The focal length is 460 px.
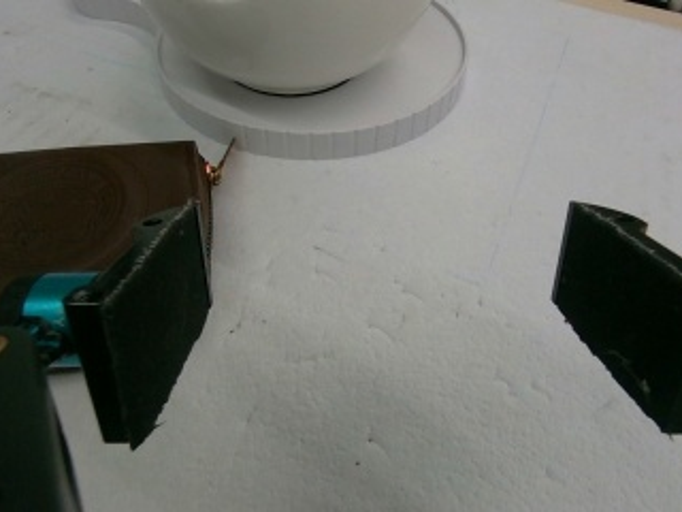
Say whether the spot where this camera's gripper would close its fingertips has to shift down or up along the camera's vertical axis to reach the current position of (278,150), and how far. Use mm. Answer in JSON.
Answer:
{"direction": "up", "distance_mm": 54}

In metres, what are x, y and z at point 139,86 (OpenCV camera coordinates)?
(-0.106, -0.089, 0.243)

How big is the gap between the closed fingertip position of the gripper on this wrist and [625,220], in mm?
53

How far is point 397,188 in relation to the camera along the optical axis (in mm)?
201

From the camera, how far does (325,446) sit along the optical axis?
137 mm

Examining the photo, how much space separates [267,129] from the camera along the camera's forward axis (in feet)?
0.674

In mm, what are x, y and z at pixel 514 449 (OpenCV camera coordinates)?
(52, 58, 137)

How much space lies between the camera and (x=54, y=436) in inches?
1.98

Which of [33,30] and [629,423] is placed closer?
[629,423]

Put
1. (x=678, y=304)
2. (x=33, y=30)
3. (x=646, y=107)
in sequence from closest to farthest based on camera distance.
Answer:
1. (x=678, y=304)
2. (x=646, y=107)
3. (x=33, y=30)

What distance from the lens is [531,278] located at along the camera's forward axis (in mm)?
174

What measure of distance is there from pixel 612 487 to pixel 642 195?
0.425 ft

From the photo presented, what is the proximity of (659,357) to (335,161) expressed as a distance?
0.158 meters

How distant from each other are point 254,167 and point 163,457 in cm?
12.3

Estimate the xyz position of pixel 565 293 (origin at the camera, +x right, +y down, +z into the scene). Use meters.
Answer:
(0.051, 0.008, 0.105)

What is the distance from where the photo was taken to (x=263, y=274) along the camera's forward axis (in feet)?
0.569

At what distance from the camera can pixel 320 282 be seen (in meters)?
0.172

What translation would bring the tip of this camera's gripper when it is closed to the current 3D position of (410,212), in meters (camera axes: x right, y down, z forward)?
(0.019, -0.025, 0.081)

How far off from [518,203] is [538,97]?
0.273ft

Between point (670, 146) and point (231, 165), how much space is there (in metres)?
0.210

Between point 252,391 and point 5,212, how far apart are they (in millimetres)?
101

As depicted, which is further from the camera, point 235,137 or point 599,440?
point 235,137

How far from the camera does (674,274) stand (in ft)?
0.240

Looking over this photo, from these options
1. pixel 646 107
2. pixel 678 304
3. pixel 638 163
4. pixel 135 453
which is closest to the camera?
pixel 678 304

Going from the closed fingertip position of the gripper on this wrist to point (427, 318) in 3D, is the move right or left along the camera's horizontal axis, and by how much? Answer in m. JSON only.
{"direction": "right", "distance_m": 0.021}

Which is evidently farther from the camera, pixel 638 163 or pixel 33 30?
pixel 33 30

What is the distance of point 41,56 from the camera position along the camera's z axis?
0.258 metres
